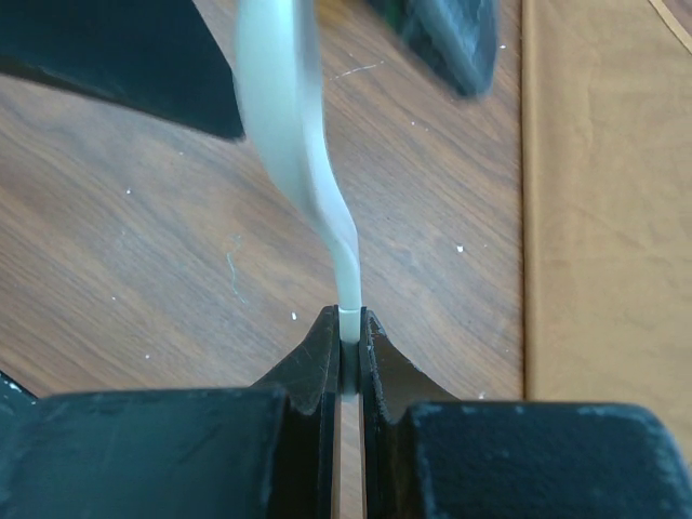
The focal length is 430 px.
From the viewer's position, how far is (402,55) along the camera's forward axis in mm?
330

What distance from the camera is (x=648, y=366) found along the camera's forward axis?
36.1cm

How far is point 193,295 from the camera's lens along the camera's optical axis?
0.315m

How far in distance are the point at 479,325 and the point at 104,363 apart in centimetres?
28.7

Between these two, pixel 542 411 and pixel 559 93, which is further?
pixel 559 93

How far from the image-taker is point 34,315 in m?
0.303

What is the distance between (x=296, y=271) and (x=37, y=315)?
18.9cm

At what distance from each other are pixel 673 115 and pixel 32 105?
504 millimetres

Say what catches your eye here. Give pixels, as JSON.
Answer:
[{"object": "pale cream spoon", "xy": [292, 119]}]

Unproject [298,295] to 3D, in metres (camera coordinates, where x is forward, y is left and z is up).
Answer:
(0.325, 0.042, -0.022)

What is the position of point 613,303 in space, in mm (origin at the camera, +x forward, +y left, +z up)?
(355, -218, -31)

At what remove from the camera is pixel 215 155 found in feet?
1.034

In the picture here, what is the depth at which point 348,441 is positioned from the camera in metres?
0.332

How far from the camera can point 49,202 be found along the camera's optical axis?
0.991ft

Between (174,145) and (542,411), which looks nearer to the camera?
(542,411)

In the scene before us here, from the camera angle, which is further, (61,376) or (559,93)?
(559,93)

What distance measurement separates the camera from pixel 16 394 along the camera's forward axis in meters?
0.301
